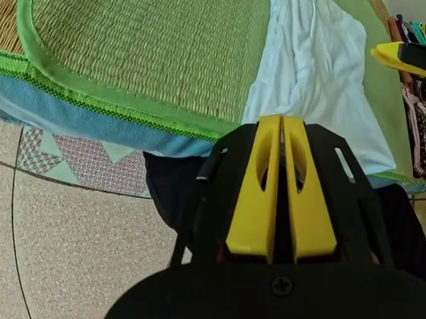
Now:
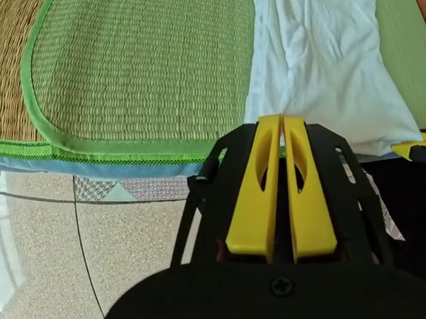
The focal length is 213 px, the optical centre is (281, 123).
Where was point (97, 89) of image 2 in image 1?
[103, 21]
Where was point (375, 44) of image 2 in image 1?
[360, 75]
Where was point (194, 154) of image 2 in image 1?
[189, 126]
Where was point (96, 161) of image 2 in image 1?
[73, 100]
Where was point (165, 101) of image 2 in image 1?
[172, 61]
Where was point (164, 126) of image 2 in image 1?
[164, 85]
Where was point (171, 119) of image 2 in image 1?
[173, 81]
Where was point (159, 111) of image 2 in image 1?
[162, 68]
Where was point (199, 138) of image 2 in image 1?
[198, 110]
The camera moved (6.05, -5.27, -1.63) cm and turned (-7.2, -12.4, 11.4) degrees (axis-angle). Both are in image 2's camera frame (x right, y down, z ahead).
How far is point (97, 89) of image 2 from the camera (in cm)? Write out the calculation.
Same point in image 1: (103, 21)
Lens distortion: too large to triangulate
Depth by eye ≈ 21.3 cm
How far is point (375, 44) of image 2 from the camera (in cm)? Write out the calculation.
Same point in image 1: (360, 75)
Lens distortion: too large to triangulate
Depth by eye ≈ 56.1 cm
